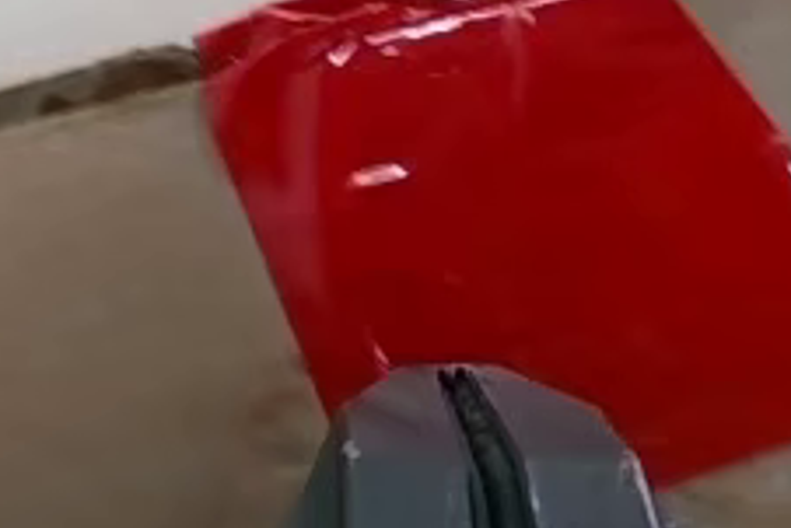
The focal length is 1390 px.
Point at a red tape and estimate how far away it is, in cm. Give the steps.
Pixel: (495, 159)
Edges: (290, 311), (788, 145)
Size in pixels = sqrt((788 - 290)**2 + (311 - 145)**2) = 525 px
True size ~ 4.7 cm
Distance = focal length * true size / size in pixels = 1390 * 4.7 / 525 = 12.4 cm
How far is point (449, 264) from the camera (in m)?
0.115
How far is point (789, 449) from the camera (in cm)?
10.4
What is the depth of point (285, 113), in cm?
12.6
